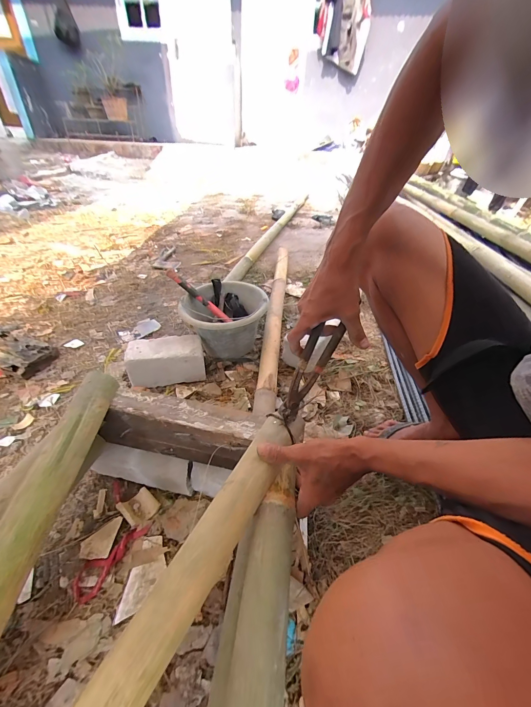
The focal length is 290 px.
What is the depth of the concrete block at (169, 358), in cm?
82.5
